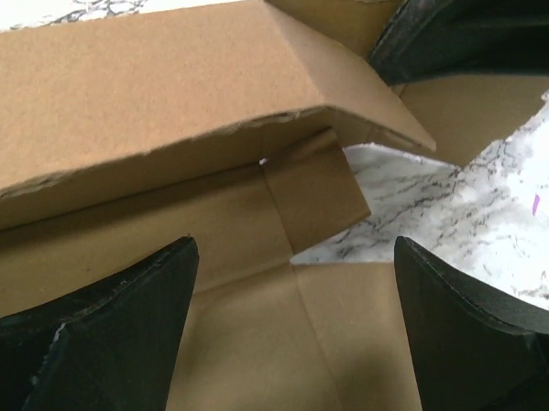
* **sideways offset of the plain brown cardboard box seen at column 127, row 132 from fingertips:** 3 centimeters left.
